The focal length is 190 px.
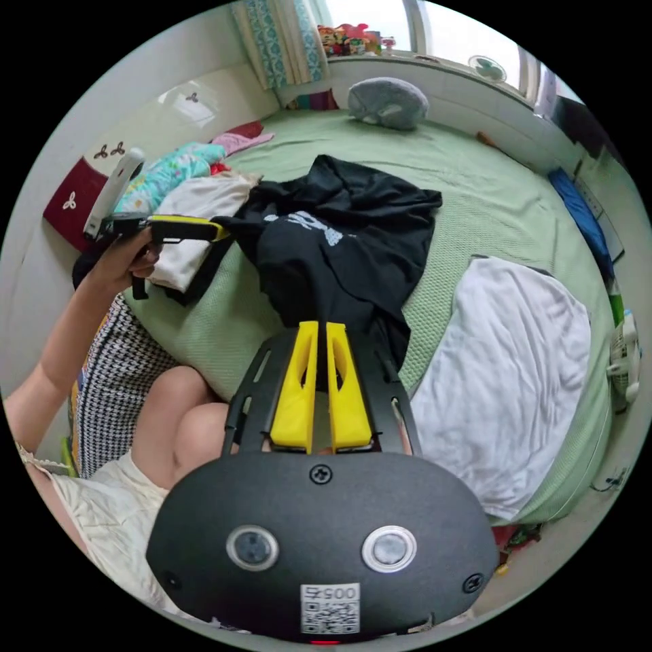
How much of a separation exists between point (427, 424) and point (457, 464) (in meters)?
0.07

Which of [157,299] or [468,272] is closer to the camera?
[468,272]

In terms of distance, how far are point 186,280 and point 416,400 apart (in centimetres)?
47.2

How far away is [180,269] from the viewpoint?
32.7 cm

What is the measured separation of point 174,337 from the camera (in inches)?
15.27

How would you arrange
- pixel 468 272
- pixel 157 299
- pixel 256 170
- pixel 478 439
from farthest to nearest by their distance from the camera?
pixel 256 170 > pixel 157 299 > pixel 468 272 > pixel 478 439

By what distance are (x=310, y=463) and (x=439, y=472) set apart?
0.132 feet

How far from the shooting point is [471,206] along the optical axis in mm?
347

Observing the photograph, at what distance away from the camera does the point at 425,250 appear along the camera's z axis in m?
0.32

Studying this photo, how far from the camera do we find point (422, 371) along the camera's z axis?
263 mm

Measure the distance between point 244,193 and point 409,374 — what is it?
522 mm

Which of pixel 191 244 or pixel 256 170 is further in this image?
pixel 256 170

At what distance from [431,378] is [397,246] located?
244 millimetres

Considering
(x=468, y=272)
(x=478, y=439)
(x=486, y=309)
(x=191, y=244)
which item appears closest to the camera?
(x=478, y=439)

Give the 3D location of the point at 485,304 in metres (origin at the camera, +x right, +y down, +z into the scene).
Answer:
(0.241, -0.038, 0.225)

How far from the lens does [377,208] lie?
0.36 metres

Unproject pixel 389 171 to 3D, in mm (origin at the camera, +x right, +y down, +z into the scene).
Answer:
(189, -466, 430)

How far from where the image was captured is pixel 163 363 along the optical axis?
0.72 meters

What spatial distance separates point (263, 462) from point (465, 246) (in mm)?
462

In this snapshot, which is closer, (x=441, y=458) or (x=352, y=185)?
(x=441, y=458)

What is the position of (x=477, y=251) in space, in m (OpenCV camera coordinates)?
(0.319, -0.163, 0.304)

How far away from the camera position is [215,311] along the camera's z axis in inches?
14.60

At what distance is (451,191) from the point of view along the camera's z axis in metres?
0.38
